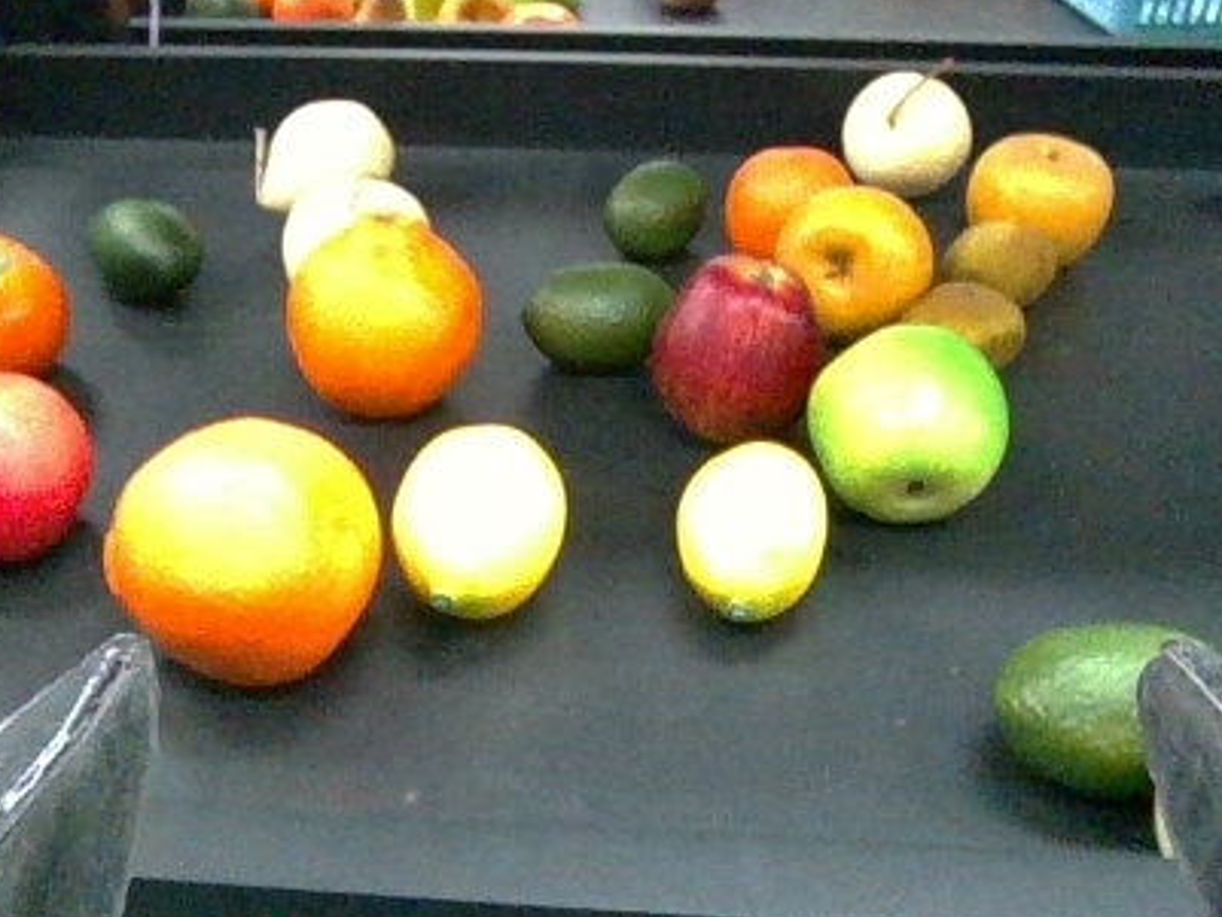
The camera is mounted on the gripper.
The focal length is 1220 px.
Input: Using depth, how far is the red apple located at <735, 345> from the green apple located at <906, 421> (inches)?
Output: Straight line: 3.6 inches.
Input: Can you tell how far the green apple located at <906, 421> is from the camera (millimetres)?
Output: Somewhere near 519 millimetres.
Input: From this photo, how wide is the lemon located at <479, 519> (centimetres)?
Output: Maybe 7.1 centimetres.
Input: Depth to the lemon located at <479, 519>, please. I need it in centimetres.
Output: Its depth is about 47.1 centimetres.
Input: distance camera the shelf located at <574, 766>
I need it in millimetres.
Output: Its depth is about 425 millimetres.
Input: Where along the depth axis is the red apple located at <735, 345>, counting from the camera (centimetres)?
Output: The camera is 57.5 centimetres from the red apple located at <735, 345>.
